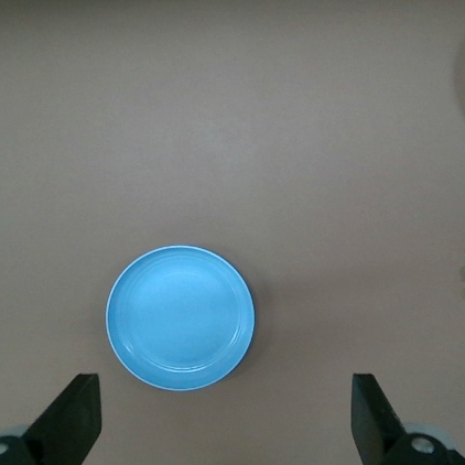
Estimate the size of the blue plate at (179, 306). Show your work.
Actual size ≈ 19.9 cm
Edges: (106, 318), (253, 318)
Size in pixels = 253 - 106 = 147 px
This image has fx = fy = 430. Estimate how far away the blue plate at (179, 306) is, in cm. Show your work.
Depth = focal length · actual size / size in pixels = 430 · 19.9 / 147 = 58.2 cm
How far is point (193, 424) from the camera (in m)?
0.61
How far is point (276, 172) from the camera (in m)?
0.59
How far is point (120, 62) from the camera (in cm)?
57.6
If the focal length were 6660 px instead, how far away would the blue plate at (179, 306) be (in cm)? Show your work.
Depth = focal length · actual size / size in pixels = 6660 · 19.9 / 147 = 901.6 cm
